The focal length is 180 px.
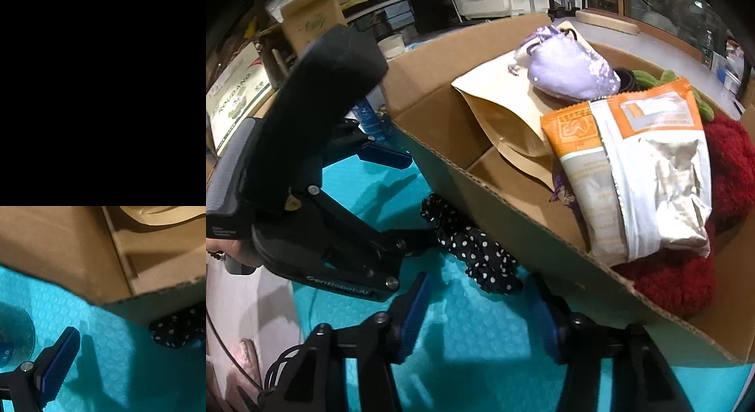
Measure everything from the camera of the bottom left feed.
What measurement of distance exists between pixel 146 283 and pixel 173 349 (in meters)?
0.05

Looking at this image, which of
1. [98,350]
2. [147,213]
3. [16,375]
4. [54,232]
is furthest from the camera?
[98,350]

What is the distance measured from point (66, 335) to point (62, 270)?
68 mm

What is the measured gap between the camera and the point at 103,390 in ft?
0.44

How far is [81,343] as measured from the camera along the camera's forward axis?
14.4 cm

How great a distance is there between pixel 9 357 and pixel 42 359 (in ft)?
0.23

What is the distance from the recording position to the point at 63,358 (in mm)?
93

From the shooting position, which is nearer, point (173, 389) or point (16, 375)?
point (16, 375)

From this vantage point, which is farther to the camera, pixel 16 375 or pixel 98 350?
pixel 98 350

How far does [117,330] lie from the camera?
13.7 cm

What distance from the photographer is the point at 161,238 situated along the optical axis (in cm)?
12.9

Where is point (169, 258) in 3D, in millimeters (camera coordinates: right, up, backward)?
(49, 37, -126)

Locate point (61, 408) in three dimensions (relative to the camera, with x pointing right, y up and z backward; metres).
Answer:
(-0.040, -0.087, -0.142)

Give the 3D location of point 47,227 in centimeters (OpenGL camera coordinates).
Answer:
(-1.6, 2.1, -4.5)

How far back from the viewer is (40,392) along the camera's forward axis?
0.07 metres

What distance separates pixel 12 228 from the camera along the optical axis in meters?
0.04

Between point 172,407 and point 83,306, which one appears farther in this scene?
point 83,306

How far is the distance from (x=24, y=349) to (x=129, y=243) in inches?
4.98

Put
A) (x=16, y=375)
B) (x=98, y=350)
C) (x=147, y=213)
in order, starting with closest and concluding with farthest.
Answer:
(x=16, y=375)
(x=147, y=213)
(x=98, y=350)

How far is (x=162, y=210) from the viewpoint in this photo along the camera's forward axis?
0.11 metres

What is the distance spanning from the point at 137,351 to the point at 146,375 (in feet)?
0.07

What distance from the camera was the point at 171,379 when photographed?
0.12m

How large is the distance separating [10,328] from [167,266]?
0.13m
